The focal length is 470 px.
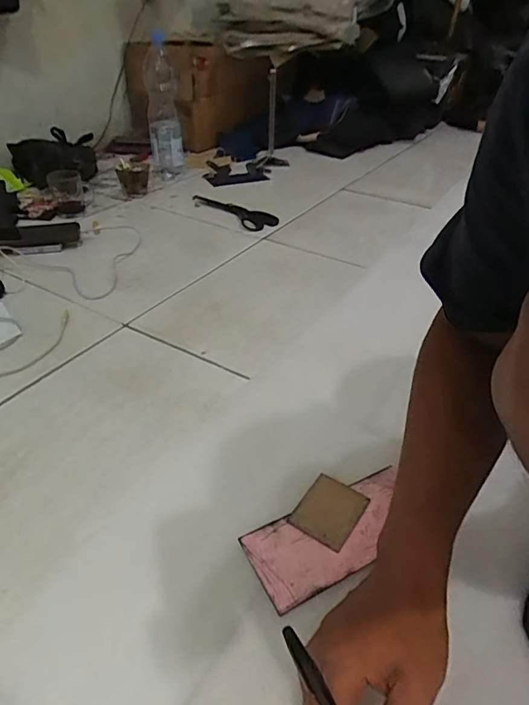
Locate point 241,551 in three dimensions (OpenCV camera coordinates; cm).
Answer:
(-2.1, 18.2, 42.7)

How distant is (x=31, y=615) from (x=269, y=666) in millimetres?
199

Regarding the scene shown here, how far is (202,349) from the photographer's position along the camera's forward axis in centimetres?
67.4

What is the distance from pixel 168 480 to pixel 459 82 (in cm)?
201.0

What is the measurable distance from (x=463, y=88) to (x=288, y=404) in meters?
1.853

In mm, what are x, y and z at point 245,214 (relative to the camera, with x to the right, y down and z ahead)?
(-43, -312, 1056)

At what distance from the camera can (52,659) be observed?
1.177ft

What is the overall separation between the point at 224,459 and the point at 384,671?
10.47 inches

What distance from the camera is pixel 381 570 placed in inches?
13.28

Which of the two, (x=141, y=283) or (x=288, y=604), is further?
(x=141, y=283)

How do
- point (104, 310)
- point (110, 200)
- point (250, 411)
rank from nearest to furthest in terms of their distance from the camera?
point (250, 411)
point (104, 310)
point (110, 200)

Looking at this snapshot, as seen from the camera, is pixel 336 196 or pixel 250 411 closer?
pixel 250 411

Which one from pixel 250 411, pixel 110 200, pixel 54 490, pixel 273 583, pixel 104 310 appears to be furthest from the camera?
pixel 110 200

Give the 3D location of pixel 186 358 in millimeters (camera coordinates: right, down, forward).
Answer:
(-111, 9, 661)

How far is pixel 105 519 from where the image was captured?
1.491ft

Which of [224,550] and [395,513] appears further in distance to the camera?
[224,550]

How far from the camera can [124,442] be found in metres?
0.532

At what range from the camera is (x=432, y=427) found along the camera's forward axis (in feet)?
1.267

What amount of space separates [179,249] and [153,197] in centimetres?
32.1

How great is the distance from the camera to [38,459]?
1.672ft

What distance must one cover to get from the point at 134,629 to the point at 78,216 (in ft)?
2.809

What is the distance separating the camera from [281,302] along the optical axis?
801 mm

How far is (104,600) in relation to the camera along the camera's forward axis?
1.296 feet
